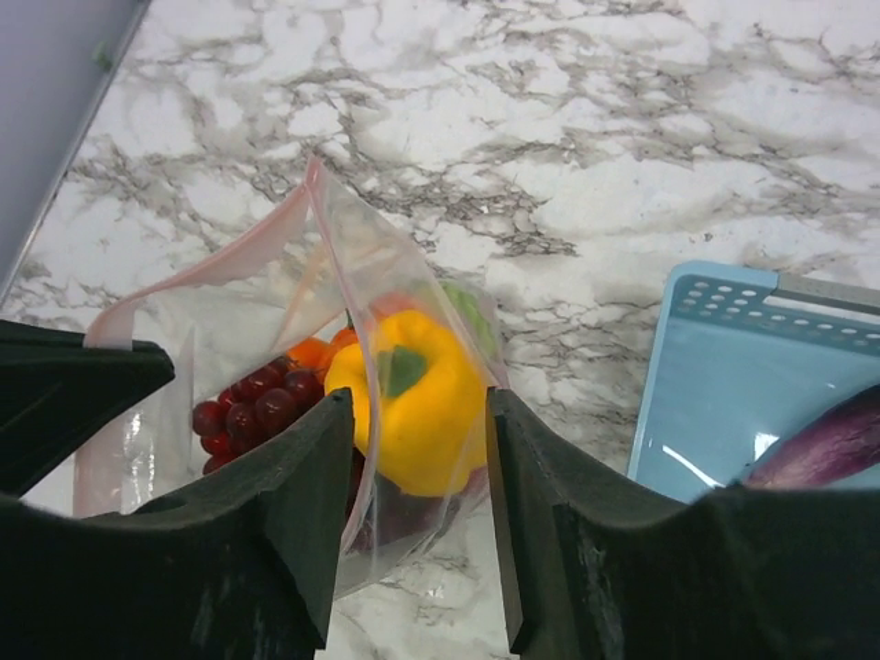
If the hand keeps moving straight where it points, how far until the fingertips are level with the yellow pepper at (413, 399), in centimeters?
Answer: The fingertips would draw even with the yellow pepper at (413, 399) after a forward move of 4.1 centimeters.
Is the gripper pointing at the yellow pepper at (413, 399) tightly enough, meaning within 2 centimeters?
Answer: No.
